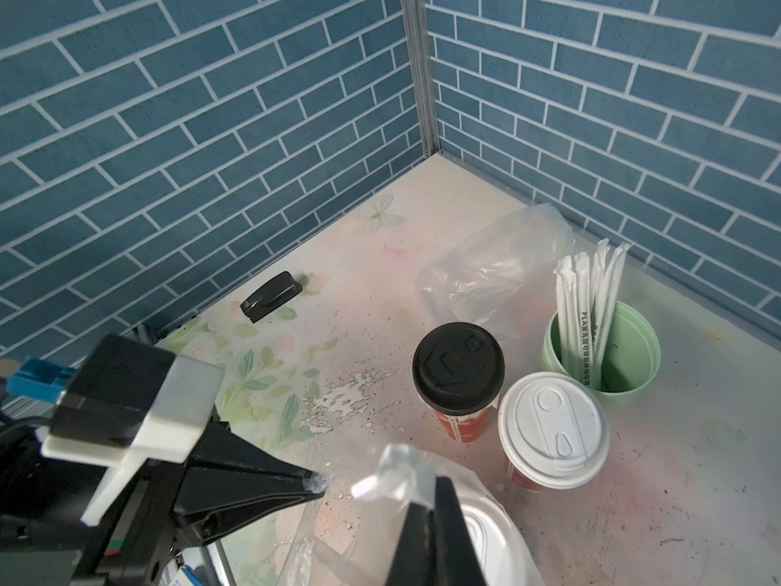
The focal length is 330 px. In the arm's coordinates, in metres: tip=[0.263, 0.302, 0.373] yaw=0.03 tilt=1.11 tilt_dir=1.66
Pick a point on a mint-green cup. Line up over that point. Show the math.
Mint-green cup: pixel (634, 350)
Spot straight below the gripper: (462, 551)
Offset right in the image ≈ 0.207 m
Offset up in the image ≈ 0.170 m
Image right, in the arm's axes = (cos(yaw), sin(yaw)) = (cos(0.03), sin(0.03)) = (1.000, 0.030)
Image up, in the arm's axes = (-sin(yaw), cos(yaw)) = (-0.030, 1.000)
Move = offset right × image right + offset up × image up = 0.207 × (1.000, 0.030) + 0.170 × (-0.030, 1.000) = (0.202, 0.176) m
New position = tip + move = (0.263, 0.302) + (0.202, 0.176) = (0.465, 0.478) m
Length of the move = √(0.202² + 0.176²) = 0.268 m
Already lined up (within 0.02 m)? 0.268 ≥ 0.02, so no
